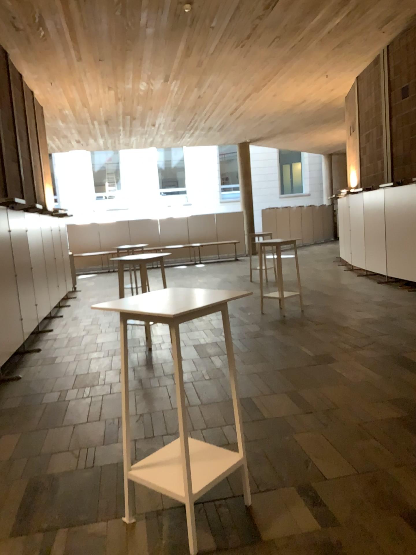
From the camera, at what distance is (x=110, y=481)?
2875 mm

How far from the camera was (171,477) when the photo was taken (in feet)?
7.66

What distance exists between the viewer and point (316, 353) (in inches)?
195

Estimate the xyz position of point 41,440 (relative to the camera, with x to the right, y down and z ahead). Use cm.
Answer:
(-126, 128, 352)

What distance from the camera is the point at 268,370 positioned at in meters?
4.59

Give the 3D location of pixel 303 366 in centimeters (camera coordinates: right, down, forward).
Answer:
(96, 95, 463)

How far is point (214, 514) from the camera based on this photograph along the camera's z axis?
8.11 feet

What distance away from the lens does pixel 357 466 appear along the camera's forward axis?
2.82 metres

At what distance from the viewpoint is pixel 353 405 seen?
12.1 ft

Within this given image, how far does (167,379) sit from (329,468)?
2.19m

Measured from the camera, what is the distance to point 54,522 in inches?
99.2

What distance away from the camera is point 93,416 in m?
3.88

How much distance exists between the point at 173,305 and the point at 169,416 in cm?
191

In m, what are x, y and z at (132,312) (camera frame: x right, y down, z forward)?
(-0.34, 0.19, 2.13)

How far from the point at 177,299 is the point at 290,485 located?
1.33 m

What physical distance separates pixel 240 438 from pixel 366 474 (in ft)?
2.49
